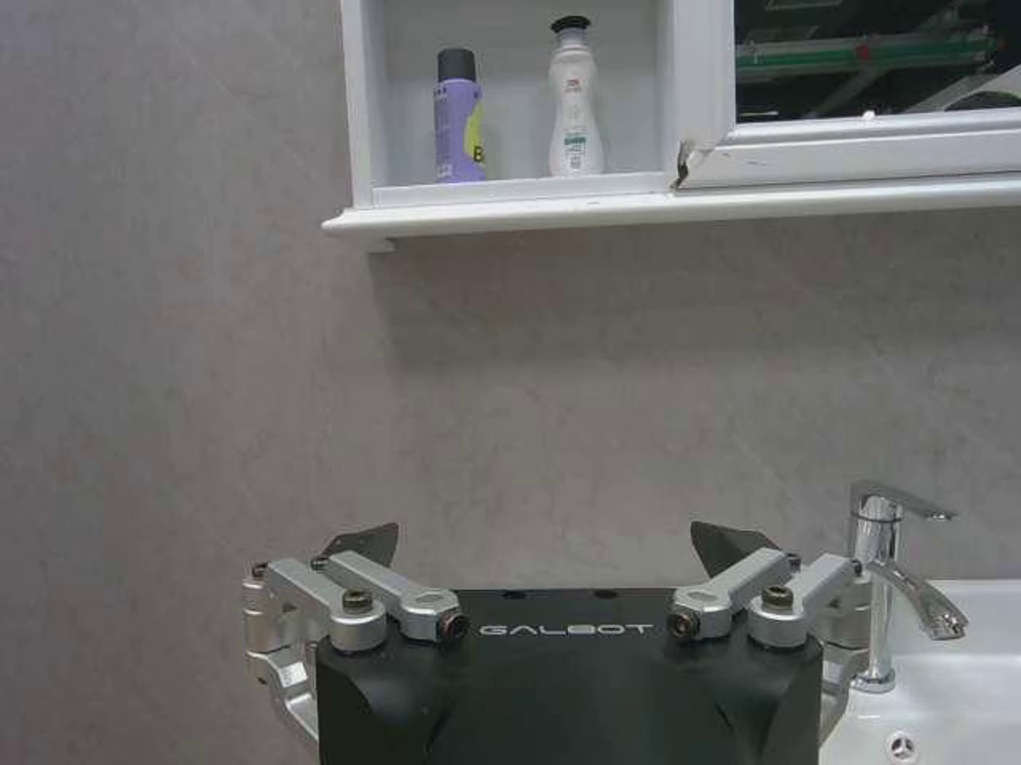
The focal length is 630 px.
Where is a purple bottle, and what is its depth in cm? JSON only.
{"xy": [457, 117], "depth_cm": 55.4}
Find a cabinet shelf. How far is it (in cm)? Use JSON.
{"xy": [527, 207], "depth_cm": 51.6}
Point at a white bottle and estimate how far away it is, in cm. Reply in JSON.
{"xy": [573, 98], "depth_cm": 55.8}
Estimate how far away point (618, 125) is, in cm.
62.5
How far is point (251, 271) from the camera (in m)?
0.664
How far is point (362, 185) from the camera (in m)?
0.524
